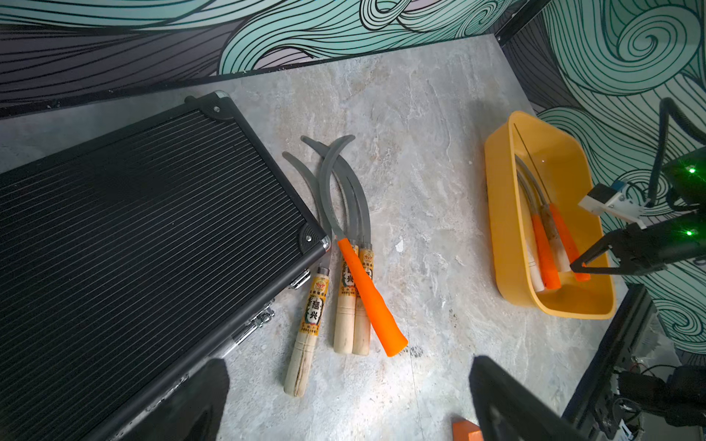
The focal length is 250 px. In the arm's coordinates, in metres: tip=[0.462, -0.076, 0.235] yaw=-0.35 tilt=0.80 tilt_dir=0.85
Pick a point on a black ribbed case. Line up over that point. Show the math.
Black ribbed case: pixel (134, 229)
Going straight down, the gripper lands at: (282, 318)
Error right in the picture ≈ -0.138 m
Error up in the picture ≈ 0.077 m
Picture right, in the arm's axes = (cos(yaw), sin(yaw)) = (cos(-0.35), sin(-0.35)) = (0.939, -0.343)
Picture up, in the arm's axes = (-sin(yaw), cos(yaw)) = (0.343, 0.939)
Move = error right · picture right + error up · picture up = -0.138 · (0.939, -0.343) + 0.077 · (0.343, 0.939) = (-0.103, 0.120) m
Goal = tip + move = (0.462, -0.076) + (-0.103, 0.120) = (0.359, 0.044) m
Distance to move = √((-0.103)² + 0.120²) = 0.158 m
Already lined up (within 0.02 m)? 0.158 ≥ 0.02, so no
